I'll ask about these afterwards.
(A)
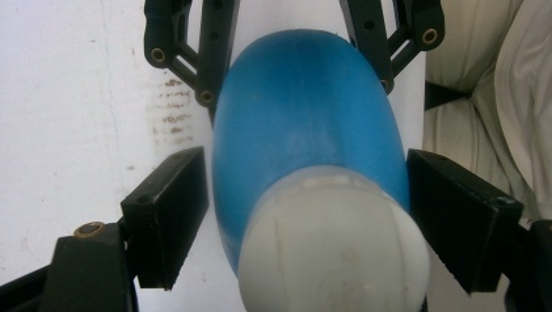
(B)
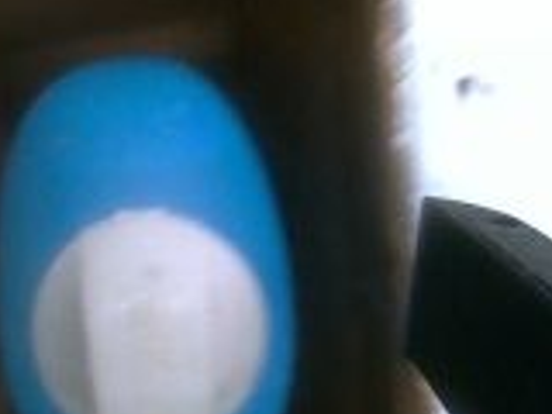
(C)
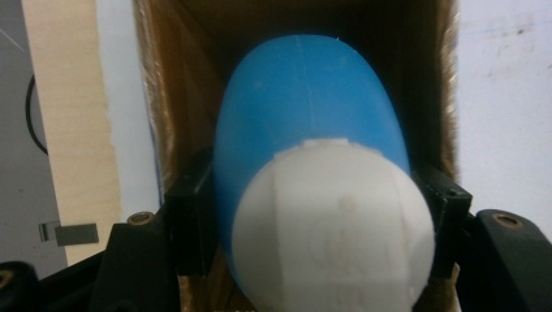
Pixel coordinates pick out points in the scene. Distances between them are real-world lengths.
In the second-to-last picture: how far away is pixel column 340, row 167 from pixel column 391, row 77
29 mm.
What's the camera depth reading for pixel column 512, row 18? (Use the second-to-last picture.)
320 mm.
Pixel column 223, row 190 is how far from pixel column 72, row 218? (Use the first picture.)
309 mm.
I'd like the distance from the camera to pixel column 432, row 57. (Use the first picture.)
417 mm.
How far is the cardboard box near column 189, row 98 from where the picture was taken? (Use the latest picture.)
125 mm.
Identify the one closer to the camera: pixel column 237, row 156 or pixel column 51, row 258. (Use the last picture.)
Pixel column 237, row 156.
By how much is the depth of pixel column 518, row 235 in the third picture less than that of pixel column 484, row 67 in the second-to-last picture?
253 mm.
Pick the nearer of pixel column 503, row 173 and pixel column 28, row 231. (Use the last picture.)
Pixel column 503, row 173.
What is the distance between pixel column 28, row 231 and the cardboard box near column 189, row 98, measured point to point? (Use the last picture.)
1337 mm.
